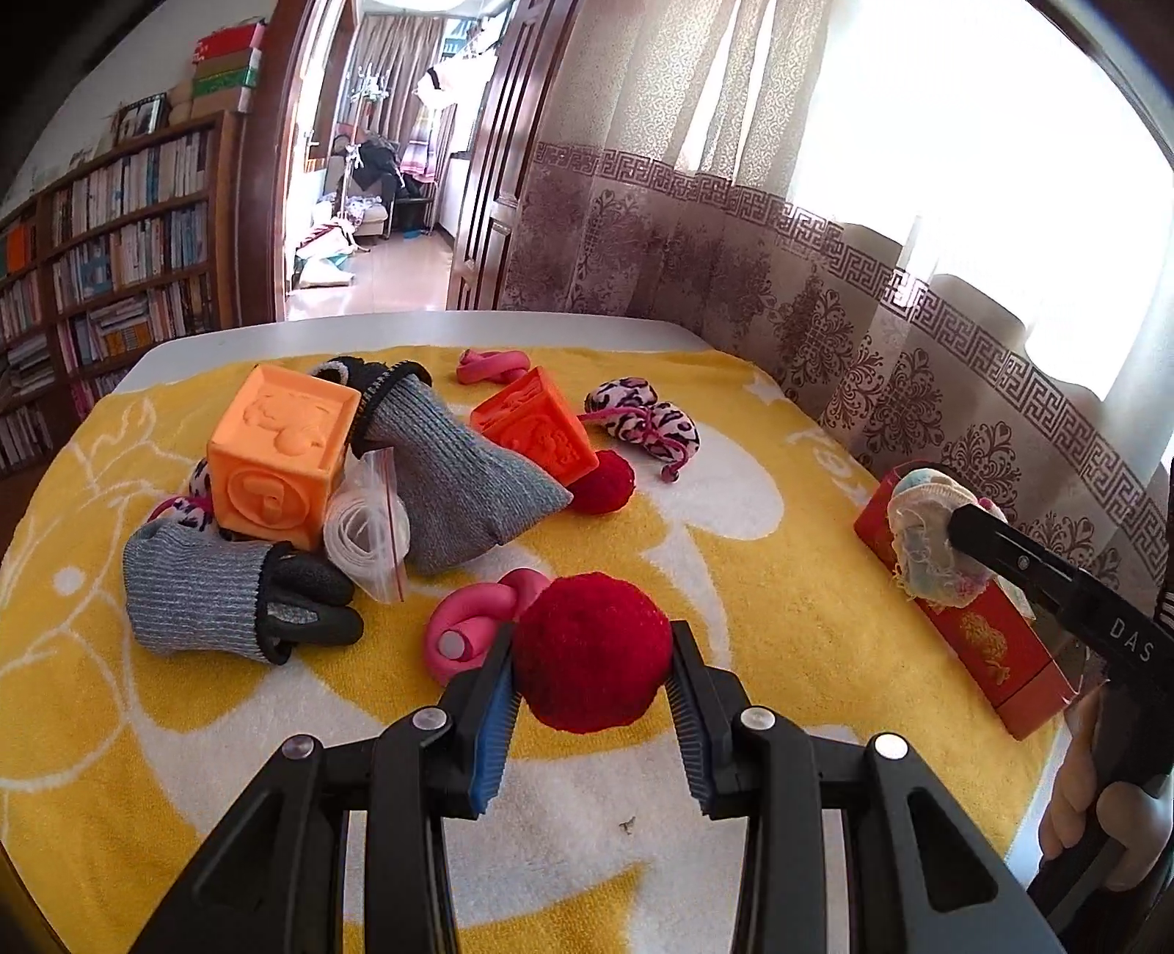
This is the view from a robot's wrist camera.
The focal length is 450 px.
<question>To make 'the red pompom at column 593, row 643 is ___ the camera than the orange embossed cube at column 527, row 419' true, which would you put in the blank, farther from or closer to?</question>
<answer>Closer to</answer>
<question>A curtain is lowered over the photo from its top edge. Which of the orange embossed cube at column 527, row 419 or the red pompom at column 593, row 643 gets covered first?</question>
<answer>The orange embossed cube</answer>
